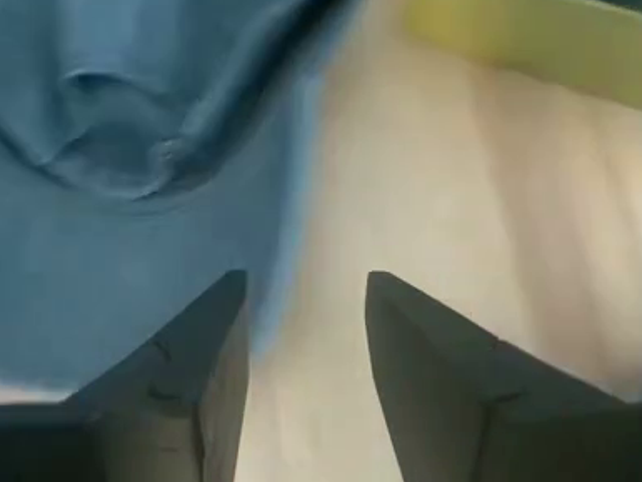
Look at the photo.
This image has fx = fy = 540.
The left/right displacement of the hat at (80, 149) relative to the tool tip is 0.09 m to the left.
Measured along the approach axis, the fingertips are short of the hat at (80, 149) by 0.13 m.
